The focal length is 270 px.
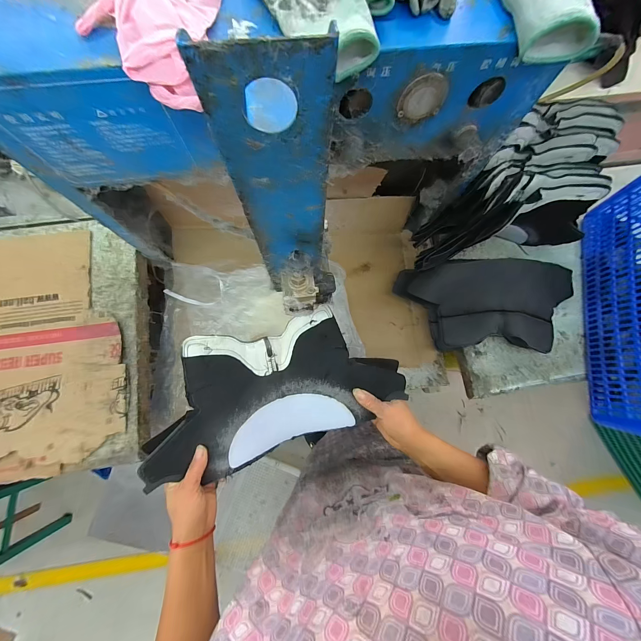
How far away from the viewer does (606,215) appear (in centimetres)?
59.3

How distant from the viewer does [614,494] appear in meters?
1.24

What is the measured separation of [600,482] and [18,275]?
7.214 ft

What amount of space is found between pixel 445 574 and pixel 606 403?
60.9 cm

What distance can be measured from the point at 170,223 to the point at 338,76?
1.735 feet

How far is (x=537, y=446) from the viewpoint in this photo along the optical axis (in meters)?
1.19

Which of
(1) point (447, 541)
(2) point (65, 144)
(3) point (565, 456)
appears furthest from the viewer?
(3) point (565, 456)

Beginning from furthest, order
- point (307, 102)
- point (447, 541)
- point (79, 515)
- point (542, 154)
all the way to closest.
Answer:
point (79, 515)
point (542, 154)
point (447, 541)
point (307, 102)

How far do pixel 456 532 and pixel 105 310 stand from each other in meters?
0.68

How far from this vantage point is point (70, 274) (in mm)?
572

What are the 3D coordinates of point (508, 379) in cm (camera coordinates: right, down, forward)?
(40.8, 12.8, 59.1)

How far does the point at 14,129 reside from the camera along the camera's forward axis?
304 millimetres

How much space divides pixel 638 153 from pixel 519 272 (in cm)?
51.8

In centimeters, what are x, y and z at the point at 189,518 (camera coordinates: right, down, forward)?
(-15.9, 24.0, 33.0)

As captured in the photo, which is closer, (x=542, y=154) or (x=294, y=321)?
(x=294, y=321)

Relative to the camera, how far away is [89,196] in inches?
16.31

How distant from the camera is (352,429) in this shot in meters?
0.73

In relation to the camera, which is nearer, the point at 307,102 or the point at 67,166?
the point at 307,102

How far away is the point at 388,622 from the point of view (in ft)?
0.58

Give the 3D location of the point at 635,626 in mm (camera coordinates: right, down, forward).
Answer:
(165, 160, 142)

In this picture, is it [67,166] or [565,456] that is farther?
[565,456]

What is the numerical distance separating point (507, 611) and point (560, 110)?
2.523ft

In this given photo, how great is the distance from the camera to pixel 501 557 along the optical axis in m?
0.19
